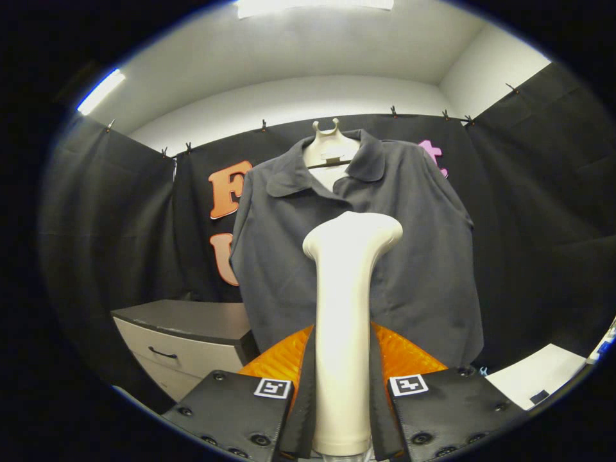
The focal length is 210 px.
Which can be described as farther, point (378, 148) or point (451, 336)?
point (378, 148)

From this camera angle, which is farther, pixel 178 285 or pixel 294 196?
pixel 178 285

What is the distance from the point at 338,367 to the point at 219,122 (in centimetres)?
192.6

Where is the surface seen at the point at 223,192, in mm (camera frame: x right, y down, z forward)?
(-481, -246, 1105)

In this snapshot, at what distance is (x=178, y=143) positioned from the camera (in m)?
1.438

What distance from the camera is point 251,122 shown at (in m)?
1.393

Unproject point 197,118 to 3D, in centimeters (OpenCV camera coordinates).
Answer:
(-110.4, -121.1, 151.0)

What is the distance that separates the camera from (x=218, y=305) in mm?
591

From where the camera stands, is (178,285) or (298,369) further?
(178,285)

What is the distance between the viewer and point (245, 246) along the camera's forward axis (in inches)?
14.88

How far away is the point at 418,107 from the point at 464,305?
199.6 cm

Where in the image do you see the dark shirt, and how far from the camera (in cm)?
(419, 256), 32.4 cm

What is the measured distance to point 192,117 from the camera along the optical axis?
5.027 feet

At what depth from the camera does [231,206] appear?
108.0 cm

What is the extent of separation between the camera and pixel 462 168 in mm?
952

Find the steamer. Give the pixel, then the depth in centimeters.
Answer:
[346, 308], 11.1 centimeters

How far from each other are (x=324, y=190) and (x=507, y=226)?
3.732ft

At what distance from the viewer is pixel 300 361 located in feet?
0.281

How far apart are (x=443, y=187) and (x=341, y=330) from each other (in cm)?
37.2
